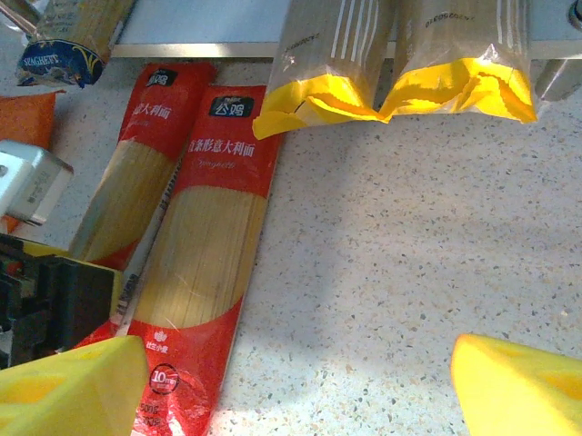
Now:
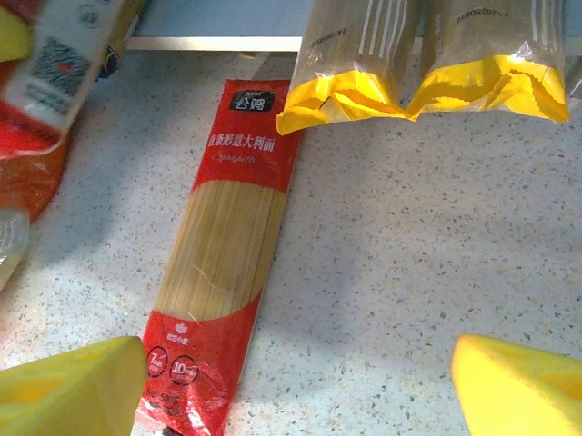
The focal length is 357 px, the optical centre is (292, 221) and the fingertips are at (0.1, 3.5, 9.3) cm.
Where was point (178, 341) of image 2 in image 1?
[158, 349]
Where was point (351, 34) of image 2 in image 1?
[323, 38]
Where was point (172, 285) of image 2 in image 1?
[151, 293]
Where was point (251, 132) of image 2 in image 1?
[231, 137]
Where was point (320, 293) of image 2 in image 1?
[301, 298]
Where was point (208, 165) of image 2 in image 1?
[188, 171]
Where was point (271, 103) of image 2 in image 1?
[250, 108]
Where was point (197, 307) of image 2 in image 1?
[177, 314]
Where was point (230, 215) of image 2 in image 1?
[210, 221]
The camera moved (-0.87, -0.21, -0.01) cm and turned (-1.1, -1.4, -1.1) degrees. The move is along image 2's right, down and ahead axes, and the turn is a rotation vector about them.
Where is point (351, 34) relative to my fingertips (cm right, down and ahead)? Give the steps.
Same point in image 1: (323, 38)
Lens distortion: small, but the parallax is too slight for a reliable depth
Depth ≈ 20.4 cm
Right of the camera = (x - centre x) × depth / focal length = (351 - 292) × 20.4 / 357 = 3.4 cm
Down from the camera = (y - centre y) × depth / focal length = (34 - 221) × 20.4 / 357 = -10.7 cm
Offset = (right, down, depth) - fingertips = (3.4, -10.7, 20.4) - (0.1, 3.5, 9.3) = (3.3, -14.2, 11.1) cm
Would the fingertips close on that exact spot? no
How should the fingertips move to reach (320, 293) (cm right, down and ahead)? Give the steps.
Same point in image 1: (301, 298)
Lens distortion: small
Corrected for the turn = (301, 298) rotated by (1.1, 1.4, 1.1) degrees = (308, 291)
Parallax in x = 308 - 320 = -12 px
Pixels from centre = 308 - 292 = 16 px
Depth = (focal length × move right - pixels from centre × move ahead) / parallax = (357 × (-0.87) - 16 × (-0.01)) / (-12) = (-310.59 - (-0.16)) / (-12) = -310.43 / (-12) = 25.9 cm
Right of the camera = (x - centre x) × depth / focal length = (320 - 292) × 25.9 / 357 = 2.0 cm
Down from the camera = (y - centre y) × depth / focal length = (293 - 221) × 25.9 / 357 = 5.2 cm
Offset = (right, down, depth) - fingertips = (2.0, 5.2, 25.9) - (0.1, 3.5, 9.3) = (1.9, 1.7, 16.6) cm
Would the fingertips close on that exact spot? no
